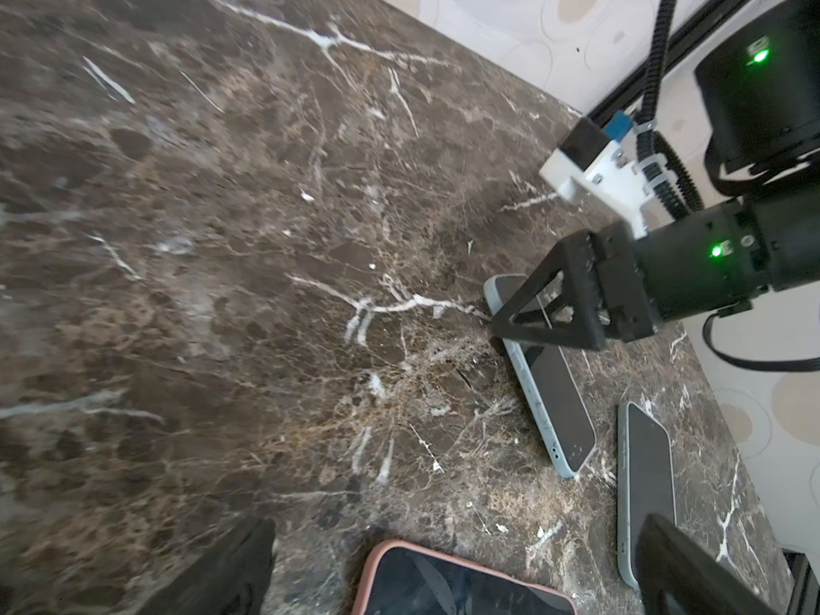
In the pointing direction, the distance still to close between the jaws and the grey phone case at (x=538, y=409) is 15.9 cm.
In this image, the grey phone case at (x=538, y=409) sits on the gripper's right.
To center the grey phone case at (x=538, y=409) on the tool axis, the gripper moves 6.8 cm to the right and 8.6 cm down.
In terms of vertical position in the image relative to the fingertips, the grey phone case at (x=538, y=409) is further up.
